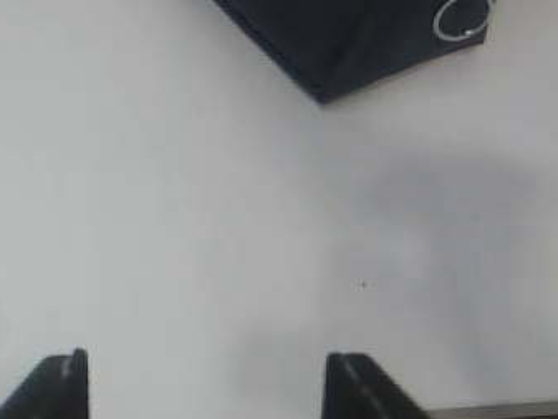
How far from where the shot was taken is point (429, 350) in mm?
344

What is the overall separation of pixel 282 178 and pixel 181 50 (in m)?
0.096

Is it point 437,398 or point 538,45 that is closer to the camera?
point 437,398

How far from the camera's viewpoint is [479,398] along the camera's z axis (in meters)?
0.336

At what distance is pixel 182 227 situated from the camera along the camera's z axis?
0.361 meters

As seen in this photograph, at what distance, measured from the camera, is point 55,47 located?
16.37 inches

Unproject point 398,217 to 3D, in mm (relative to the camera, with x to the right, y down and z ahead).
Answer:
(54, 4, 383)

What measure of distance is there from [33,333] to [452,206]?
0.199 metres

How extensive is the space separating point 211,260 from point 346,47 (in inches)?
4.74

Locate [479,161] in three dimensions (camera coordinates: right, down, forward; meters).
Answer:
(0.097, -0.024, 0.411)

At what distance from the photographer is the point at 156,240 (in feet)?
1.164

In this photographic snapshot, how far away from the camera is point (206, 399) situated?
12.43 inches

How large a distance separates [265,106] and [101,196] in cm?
9.9

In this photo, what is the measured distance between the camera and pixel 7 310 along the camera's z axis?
12.76 inches

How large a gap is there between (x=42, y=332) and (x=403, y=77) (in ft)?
0.763

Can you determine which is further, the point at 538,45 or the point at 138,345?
the point at 538,45

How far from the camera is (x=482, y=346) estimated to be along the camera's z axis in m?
0.349

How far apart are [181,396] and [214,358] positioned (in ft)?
0.069

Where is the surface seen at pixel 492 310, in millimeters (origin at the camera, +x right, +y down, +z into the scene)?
(90, 43, 360)

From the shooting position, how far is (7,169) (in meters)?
0.365
